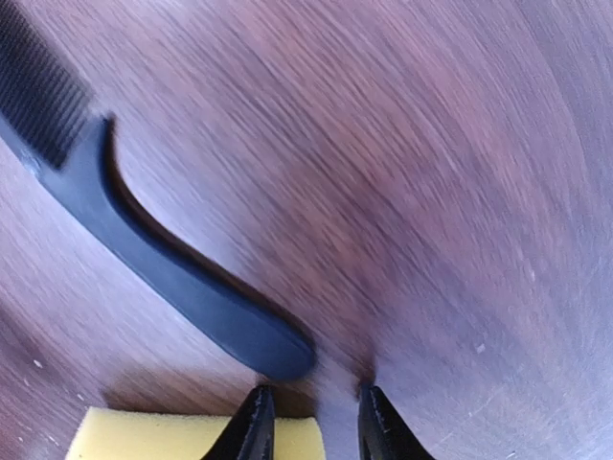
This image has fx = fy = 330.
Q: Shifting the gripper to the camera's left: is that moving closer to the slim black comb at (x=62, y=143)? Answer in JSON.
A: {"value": "yes"}
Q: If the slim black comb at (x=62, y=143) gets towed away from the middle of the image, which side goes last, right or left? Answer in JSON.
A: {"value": "right"}
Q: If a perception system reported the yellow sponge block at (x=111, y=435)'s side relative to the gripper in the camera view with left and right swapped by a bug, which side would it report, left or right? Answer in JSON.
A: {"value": "right"}
